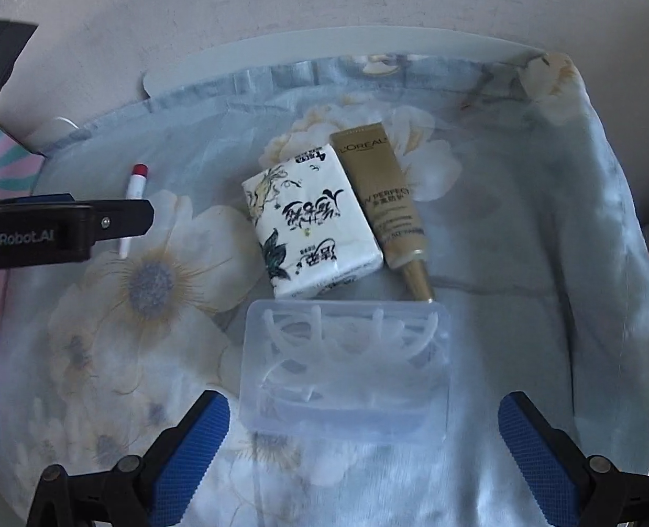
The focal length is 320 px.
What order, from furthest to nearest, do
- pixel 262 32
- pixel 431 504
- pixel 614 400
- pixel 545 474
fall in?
pixel 262 32 → pixel 431 504 → pixel 614 400 → pixel 545 474

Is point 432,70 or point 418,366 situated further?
point 432,70

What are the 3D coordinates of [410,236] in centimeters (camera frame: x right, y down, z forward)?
(3.9, -1.3, 14.4)

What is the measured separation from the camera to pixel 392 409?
124mm

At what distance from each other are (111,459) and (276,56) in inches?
10.72

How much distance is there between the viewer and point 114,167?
215mm

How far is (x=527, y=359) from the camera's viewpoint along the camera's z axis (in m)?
0.12

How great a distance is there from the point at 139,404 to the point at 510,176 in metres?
0.25

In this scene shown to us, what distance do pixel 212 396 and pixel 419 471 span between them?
99mm

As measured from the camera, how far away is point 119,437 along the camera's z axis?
15.0cm

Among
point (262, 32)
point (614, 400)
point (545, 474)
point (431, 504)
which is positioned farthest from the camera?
point (262, 32)

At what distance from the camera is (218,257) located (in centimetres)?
17.0

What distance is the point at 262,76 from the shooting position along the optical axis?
17.6 centimetres

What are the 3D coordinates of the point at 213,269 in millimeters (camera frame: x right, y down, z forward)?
(-60, 2, 168)

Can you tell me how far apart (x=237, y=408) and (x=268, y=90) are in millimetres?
185

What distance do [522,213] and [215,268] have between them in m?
0.17

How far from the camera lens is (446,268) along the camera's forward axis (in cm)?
14.6

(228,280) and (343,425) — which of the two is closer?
(343,425)

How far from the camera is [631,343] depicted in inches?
3.02

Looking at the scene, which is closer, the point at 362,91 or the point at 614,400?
the point at 614,400

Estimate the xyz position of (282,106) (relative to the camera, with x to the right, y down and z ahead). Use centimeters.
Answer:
(-2.9, -10.0, 18.7)

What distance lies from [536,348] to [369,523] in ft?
0.39

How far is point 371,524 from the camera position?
11.4 centimetres
